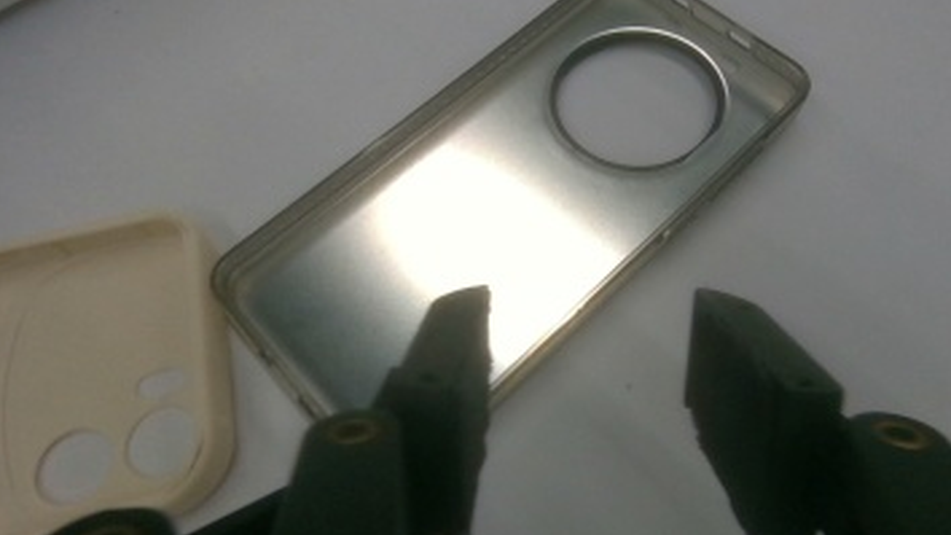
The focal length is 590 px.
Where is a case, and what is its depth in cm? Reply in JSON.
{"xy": [506, 197], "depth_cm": 17.0}
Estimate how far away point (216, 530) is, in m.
0.063
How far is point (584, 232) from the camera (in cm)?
16.5
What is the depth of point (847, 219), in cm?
16.6
